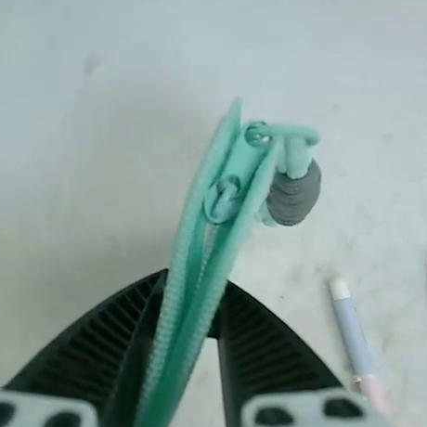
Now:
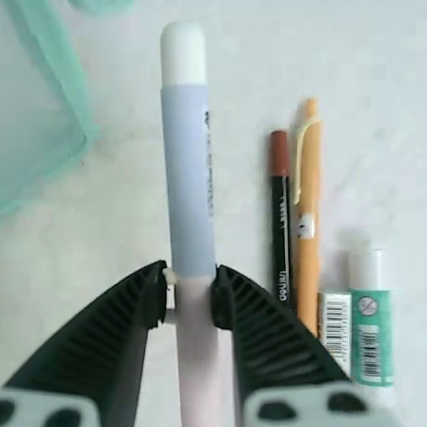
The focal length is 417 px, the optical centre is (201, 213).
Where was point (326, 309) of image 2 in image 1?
out of view
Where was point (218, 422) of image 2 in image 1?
out of view
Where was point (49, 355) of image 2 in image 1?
on the gripper
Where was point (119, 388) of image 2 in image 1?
on the gripper
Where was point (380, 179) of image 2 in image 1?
out of view
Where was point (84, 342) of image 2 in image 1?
on the gripper
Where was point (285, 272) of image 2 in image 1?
out of view
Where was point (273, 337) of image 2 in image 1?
on the gripper
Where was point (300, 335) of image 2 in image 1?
on the gripper
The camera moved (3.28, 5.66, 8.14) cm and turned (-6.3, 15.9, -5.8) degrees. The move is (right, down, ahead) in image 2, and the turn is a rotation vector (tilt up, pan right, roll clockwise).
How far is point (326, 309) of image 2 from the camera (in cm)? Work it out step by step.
In image 1: out of view, so can't triangulate
Estimated depth ≈ 23.6 cm
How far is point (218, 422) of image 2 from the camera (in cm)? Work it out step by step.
In image 1: out of view, so can't triangulate
Estimated depth ≈ 14.2 cm
